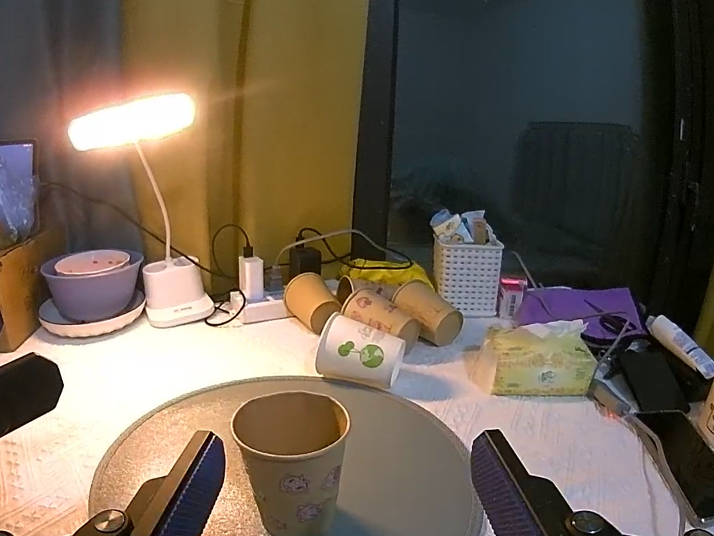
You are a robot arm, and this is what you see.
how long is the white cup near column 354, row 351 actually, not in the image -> My estimate is 3.4 in.
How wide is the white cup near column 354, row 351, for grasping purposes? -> About 2.3 in, judging by the image.
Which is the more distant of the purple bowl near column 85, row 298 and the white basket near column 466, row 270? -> I'd go with the white basket.
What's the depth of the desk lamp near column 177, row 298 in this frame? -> Depth: 24.2 in.
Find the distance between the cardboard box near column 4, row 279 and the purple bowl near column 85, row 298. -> They're about 4.9 in apart.
